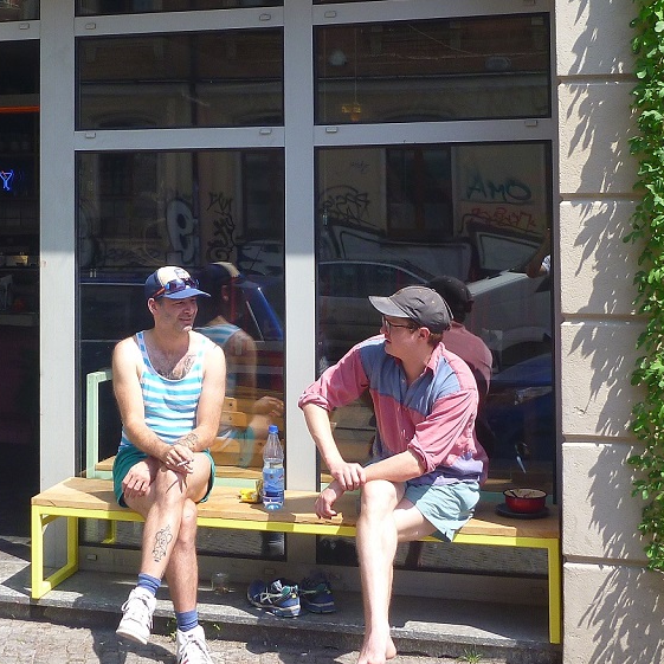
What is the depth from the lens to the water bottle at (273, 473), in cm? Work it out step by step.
Opposite edges: (272, 424), (272, 512)
Physical size across the line of sight ~ 32.5 cm
Apparent size = 512 - 424 = 88 px
Focal length ~ 1220 px
Depth = focal length * physical size / apparent size = 1220 * 32.5 / 88 = 450.6 cm
